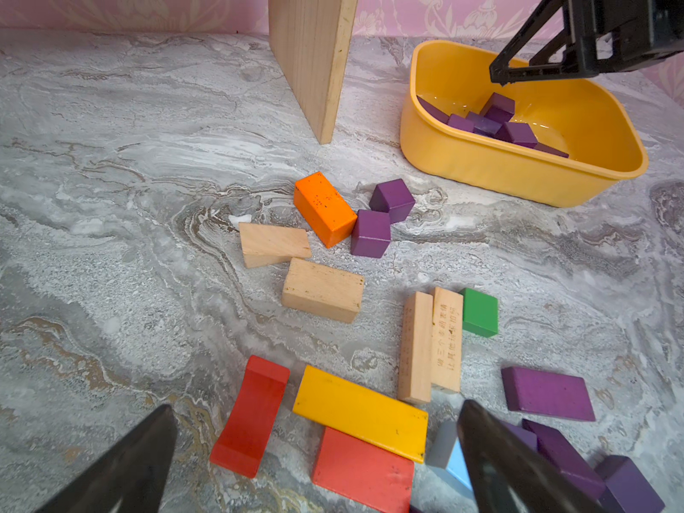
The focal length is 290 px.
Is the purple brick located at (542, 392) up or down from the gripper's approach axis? down
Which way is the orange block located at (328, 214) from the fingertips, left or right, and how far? right: 0.4 inches
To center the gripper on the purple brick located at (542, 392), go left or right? right
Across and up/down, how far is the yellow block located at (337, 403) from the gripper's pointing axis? right: 0.5 inches / down: 3.4 inches
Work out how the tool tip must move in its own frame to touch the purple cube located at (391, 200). right: 2.7 inches / up: 0.3 inches / forward: 7.8 inches
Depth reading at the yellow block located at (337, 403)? 7.7 inches
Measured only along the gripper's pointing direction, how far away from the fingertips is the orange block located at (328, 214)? 6.9 inches
